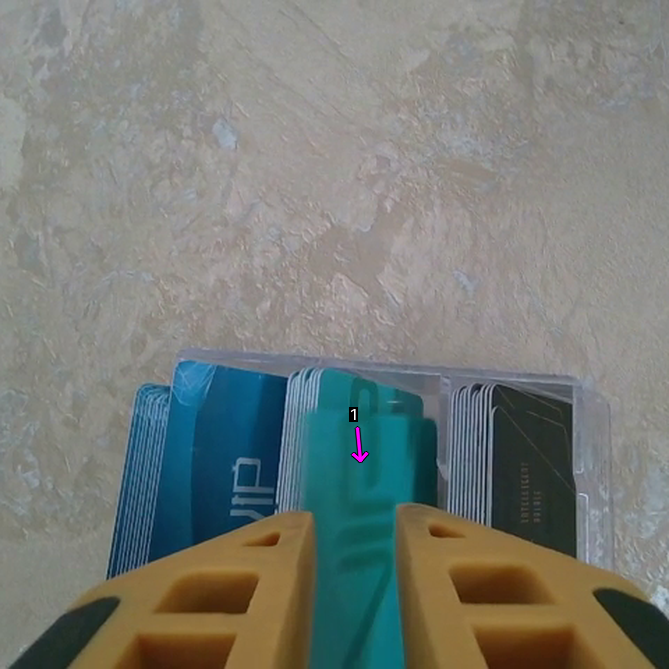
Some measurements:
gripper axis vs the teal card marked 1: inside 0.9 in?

Yes

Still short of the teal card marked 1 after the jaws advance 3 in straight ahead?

No

